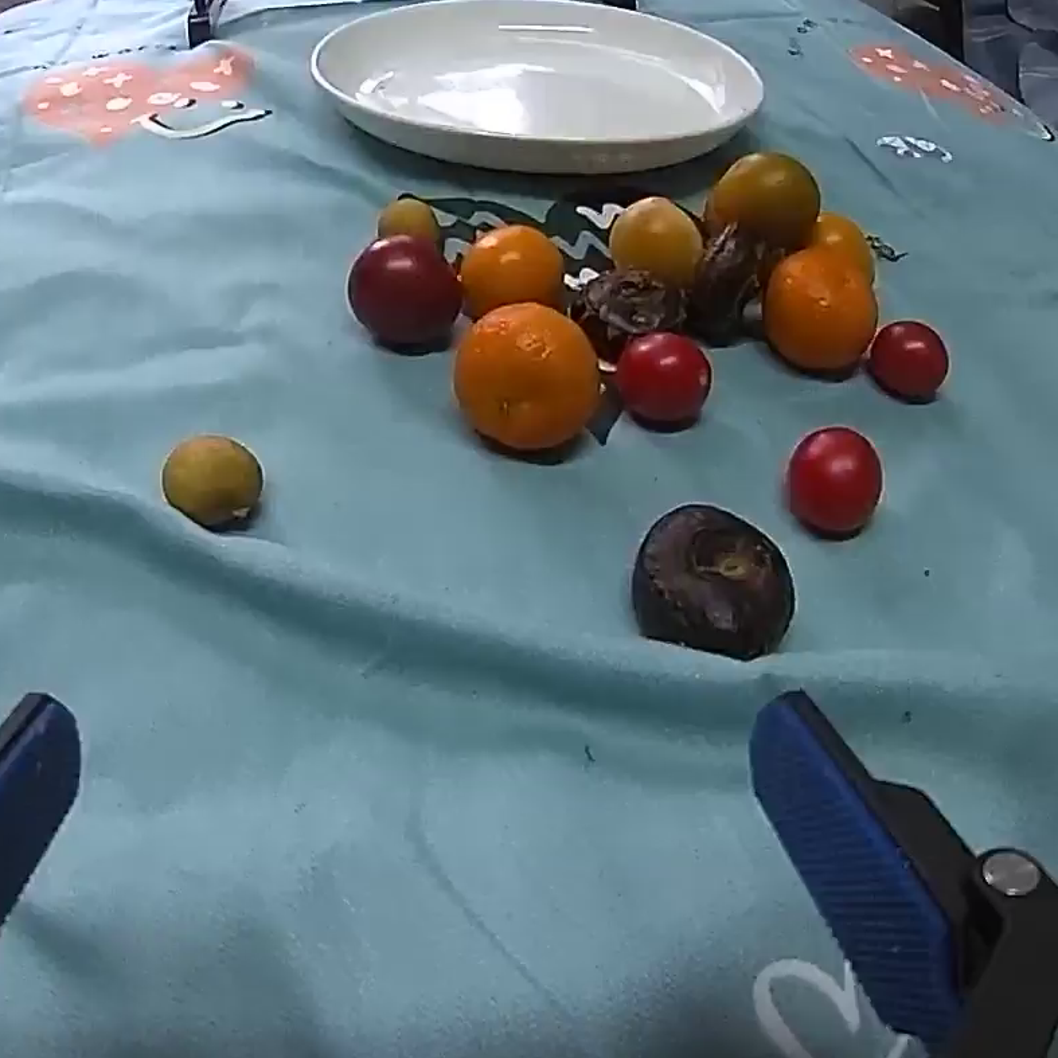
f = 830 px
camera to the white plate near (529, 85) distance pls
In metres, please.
About 0.461 m.

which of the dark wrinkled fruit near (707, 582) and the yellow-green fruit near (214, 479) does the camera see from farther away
Farther: the yellow-green fruit

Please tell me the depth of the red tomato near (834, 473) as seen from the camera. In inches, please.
About 8.6 in.

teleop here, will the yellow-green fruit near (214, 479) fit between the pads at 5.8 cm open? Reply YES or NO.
YES

